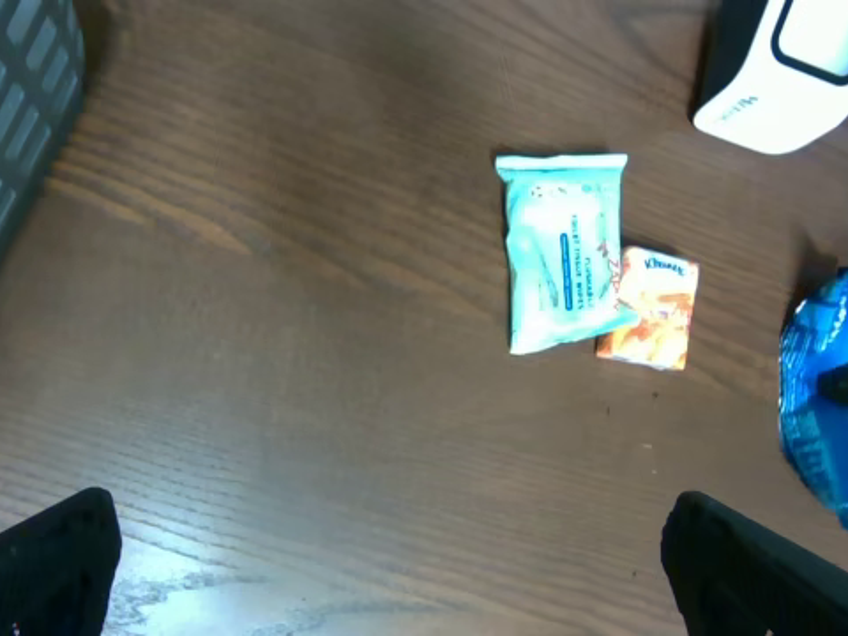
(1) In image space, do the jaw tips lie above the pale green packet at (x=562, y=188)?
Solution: no
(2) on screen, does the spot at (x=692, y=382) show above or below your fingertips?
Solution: above
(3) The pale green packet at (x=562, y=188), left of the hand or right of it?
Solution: right
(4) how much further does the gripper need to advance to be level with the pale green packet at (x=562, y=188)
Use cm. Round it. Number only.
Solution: 30
